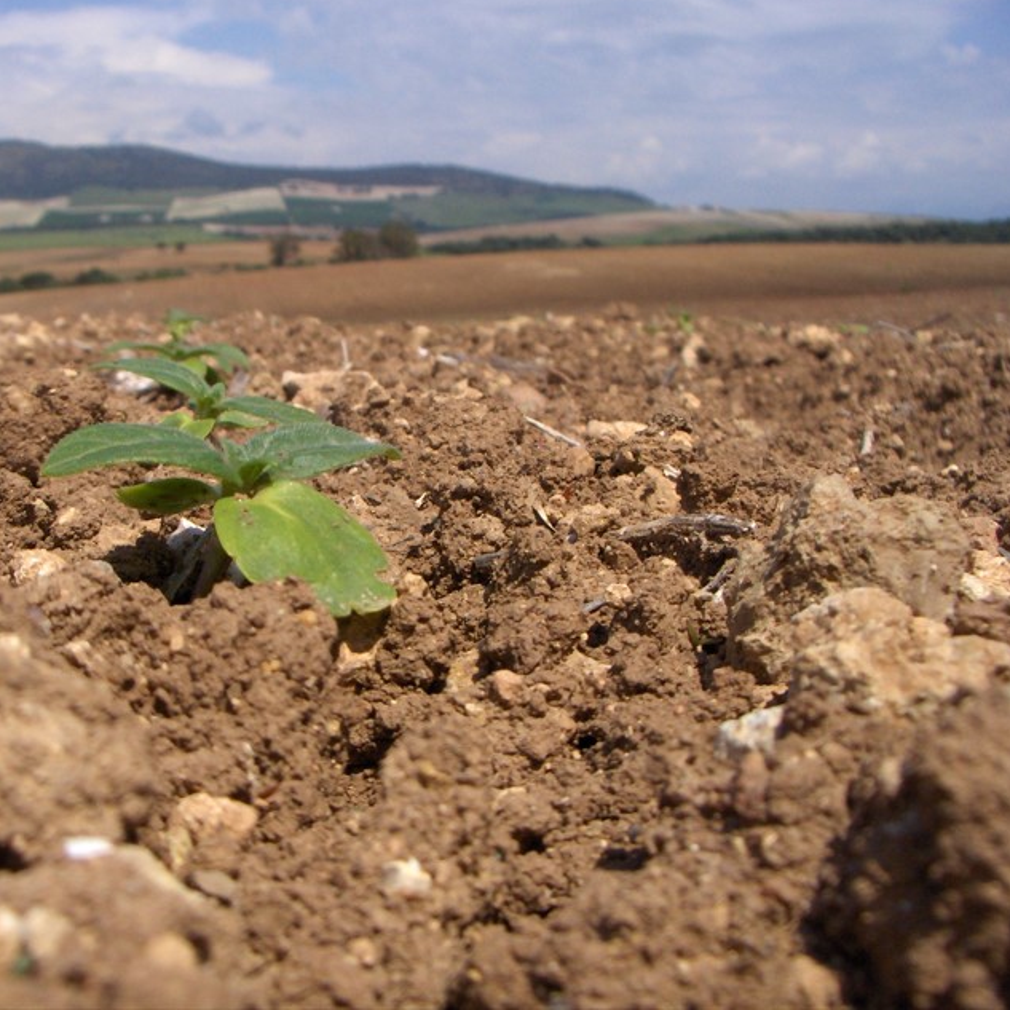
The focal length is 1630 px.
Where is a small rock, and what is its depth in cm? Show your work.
Location: (209, 828)
Endpoints: (168, 843), (257, 811)
Apparent size = √((257 − 168)² + (843 − 811)²) = 95 px
Real size ≈ 2.0 cm
Distance = focal length × real size / apparent size = 1630 × 2.0 / 95 = 34.3 cm
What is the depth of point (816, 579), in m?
0.387
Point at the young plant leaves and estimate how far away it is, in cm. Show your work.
Location: (134, 450)
Endpoints: (51, 449), (222, 455)
Apparent size = √((222 − 51)² + (455 − 449)²) = 171 px
Real size ≈ 4.3 cm
Distance = focal length × real size / apparent size = 1630 × 4.3 / 171 = 41.0 cm
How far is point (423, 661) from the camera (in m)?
0.411
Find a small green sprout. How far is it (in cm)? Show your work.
Location: (249, 503)
Endpoints: (67, 436), (383, 554)
Apparent size = √((383 − 67)² + (554 − 436)²) = 337 px
Real size ≈ 8.6 cm
Distance = focal length × real size / apparent size = 1630 × 8.6 / 337 = 41.6 cm
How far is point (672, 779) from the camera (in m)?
0.342
